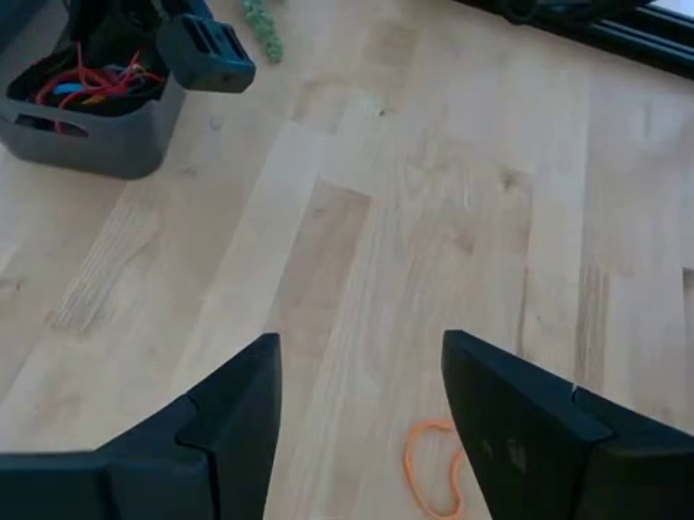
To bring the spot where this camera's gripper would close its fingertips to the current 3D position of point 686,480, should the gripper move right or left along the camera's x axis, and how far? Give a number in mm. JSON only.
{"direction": "right", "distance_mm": 29}

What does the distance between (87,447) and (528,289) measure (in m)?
0.339

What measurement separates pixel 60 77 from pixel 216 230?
0.580 feet

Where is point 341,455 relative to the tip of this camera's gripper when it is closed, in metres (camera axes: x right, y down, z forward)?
(-0.006, 0.109, 0.196)

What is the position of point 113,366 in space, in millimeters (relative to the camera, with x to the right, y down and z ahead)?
(-156, 71, 300)

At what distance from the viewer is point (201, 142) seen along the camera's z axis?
386 millimetres

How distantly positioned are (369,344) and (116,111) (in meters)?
0.262

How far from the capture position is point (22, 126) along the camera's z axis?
0.301 meters

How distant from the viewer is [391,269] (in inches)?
14.59

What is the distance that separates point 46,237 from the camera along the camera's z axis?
1.072 feet

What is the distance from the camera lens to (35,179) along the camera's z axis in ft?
1.125

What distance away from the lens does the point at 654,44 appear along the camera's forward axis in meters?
0.527

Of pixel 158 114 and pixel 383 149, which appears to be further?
pixel 383 149

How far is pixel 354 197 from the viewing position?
0.392m

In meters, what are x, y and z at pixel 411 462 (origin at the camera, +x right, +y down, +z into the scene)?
(0.042, 0.136, 0.313)

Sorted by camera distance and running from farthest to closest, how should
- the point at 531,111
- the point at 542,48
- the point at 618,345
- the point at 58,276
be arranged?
the point at 542,48 > the point at 531,111 > the point at 618,345 > the point at 58,276

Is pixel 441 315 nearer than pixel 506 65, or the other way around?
pixel 441 315

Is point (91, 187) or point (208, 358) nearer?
point (208, 358)

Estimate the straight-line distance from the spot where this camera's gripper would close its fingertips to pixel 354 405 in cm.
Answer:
22.7

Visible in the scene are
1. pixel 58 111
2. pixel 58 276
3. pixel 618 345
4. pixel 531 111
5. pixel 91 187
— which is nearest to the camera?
pixel 58 111

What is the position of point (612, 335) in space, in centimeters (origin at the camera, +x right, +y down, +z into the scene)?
(21.0, 6.1, 38.4)

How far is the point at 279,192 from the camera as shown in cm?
38.0

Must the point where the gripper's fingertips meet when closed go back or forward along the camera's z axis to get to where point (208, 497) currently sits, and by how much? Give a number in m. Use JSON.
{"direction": "back", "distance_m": 0.054}

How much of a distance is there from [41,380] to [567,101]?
0.523 meters

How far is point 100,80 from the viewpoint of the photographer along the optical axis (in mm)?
355

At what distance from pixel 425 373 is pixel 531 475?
275 mm

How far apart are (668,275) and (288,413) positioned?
0.347 metres
